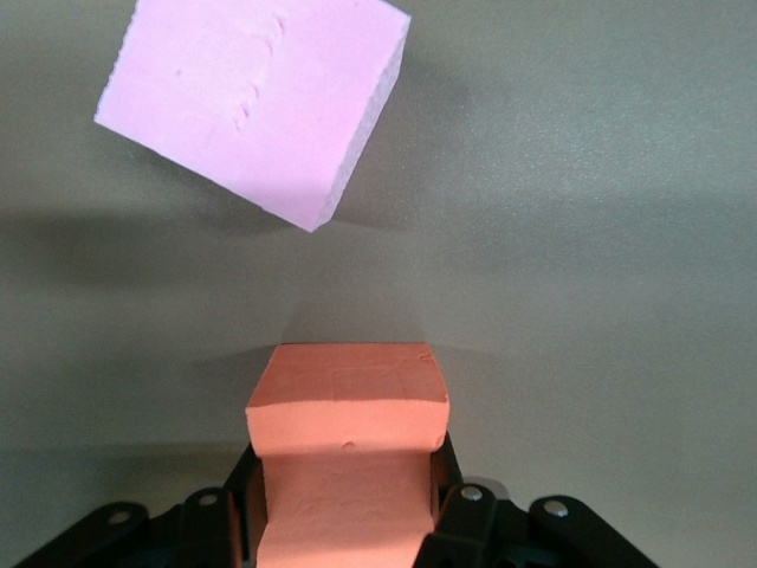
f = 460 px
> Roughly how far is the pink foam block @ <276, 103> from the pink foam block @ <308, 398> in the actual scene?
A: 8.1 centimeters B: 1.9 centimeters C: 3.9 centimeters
A
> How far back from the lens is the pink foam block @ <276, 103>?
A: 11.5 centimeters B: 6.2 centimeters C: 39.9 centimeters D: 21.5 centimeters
A
